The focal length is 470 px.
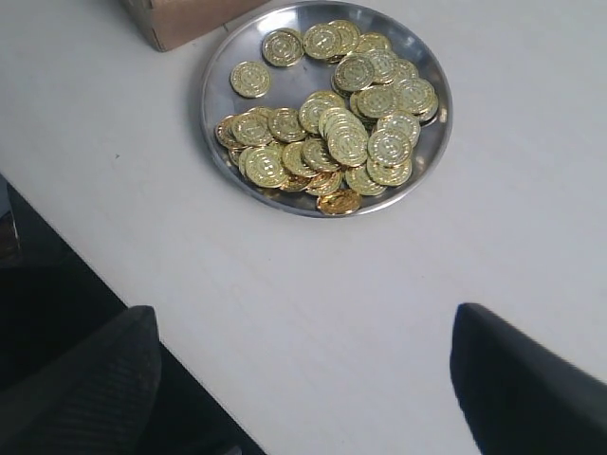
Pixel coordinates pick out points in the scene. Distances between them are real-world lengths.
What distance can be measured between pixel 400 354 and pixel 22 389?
0.283 meters

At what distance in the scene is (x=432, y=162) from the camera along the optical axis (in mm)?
367

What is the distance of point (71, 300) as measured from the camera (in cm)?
34.8

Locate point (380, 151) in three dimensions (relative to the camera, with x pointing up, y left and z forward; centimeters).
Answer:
(4.6, -6.3, 37.3)

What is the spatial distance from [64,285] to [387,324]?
241 millimetres

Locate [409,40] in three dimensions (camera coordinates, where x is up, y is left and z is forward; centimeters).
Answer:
(14.9, -9.5, 41.6)

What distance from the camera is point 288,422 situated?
1.011 ft

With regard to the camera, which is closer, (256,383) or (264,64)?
(256,383)

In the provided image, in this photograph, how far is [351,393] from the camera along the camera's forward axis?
31.6cm

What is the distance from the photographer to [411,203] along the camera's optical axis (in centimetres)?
37.2

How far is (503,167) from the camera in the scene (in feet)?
1.274

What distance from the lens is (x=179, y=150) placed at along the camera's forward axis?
38.2 cm

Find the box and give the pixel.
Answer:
(175, 19)

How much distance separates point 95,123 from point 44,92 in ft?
0.183

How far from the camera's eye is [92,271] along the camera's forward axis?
0.345 metres

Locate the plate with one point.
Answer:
[213, 71]

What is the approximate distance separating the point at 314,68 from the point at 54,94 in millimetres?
222

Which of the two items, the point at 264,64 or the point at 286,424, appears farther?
the point at 264,64
